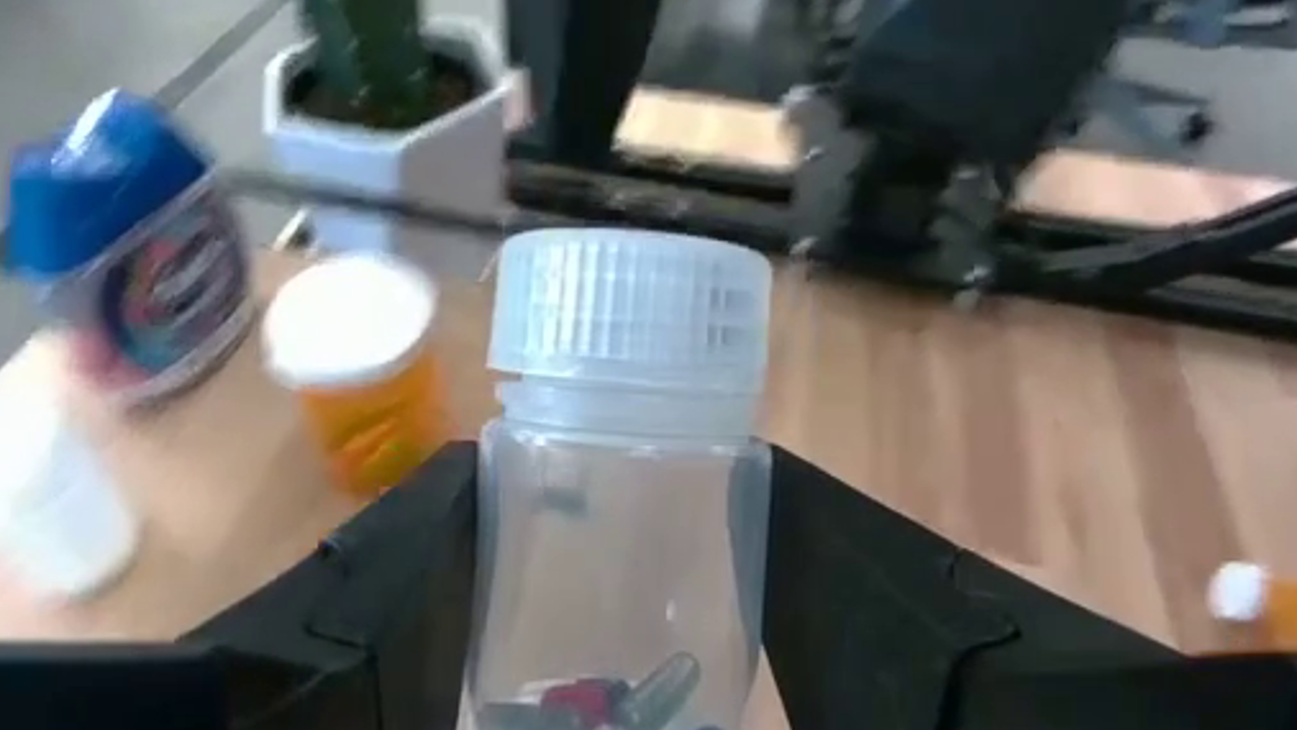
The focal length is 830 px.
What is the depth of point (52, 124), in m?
2.16
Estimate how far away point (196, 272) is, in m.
0.27
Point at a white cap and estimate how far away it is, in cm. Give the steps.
Location: (631, 308)
Opposite edges: (497, 295), (767, 321)
Span in pixels = sqrt((767 - 497)^2 + (321 - 295)^2) = 271 px
True span: about 3.2 cm
Distance from the camera = focal length * true span / span in pixels = 830 * 3.2 / 271 = 9.8 cm
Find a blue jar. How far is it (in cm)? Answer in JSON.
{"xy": [124, 231], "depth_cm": 24.3}
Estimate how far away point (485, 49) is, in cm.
47.1
